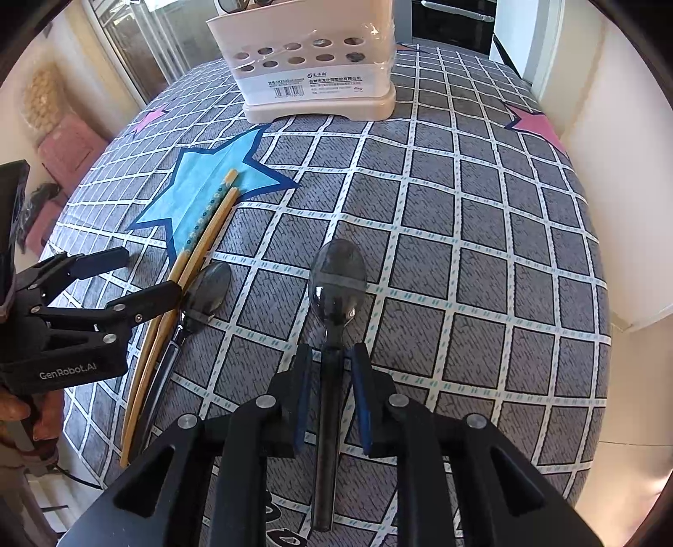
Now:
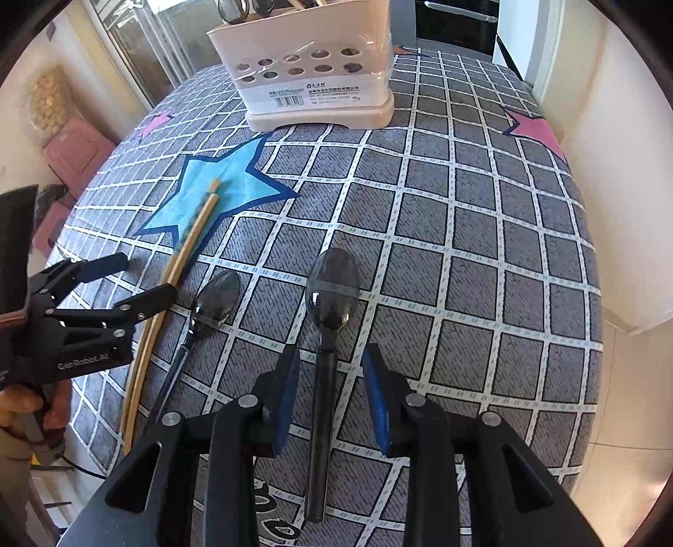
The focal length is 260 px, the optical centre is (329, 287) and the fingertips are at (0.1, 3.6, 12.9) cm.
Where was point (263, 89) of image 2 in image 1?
[262, 79]
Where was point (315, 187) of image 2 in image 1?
[317, 177]
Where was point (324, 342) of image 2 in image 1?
[329, 339]
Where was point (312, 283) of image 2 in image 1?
[315, 276]
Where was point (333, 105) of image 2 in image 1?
[334, 95]
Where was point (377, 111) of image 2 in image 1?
[379, 102]
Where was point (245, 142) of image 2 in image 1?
[242, 133]
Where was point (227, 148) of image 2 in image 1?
[223, 140]
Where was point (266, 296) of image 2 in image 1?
[265, 290]
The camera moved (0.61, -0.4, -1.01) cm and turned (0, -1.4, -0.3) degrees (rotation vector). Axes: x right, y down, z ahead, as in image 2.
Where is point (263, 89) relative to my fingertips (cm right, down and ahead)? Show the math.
Same point in image 1: (262, 79)
Lens distortion: too large to triangulate
Depth ≈ 18.4 cm
Right of the camera ≈ -6.1 cm
Down from the camera ≈ -18.5 cm
From the fingertips = (right, down, depth) - fingertips = (-6.1, -18.5, 18.4) - (0.1, 3.6, 12.9) = (-6.2, -22.1, 5.5) cm
Would the fingertips close on that exact spot? no
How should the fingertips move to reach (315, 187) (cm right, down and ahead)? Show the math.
Same point in image 1: (317, 177)
Lens distortion: too large to triangulate
Depth ≈ 18.9 cm
Right of the camera ≈ -1.0 cm
Down from the camera ≈ -7.7 cm
From the fingertips = (right, down, depth) - fingertips = (-1.0, -7.7, 18.9) - (0.1, 3.6, 12.9) = (-1.1, -11.3, 6.0) cm
Would the fingertips close on that exact spot? no
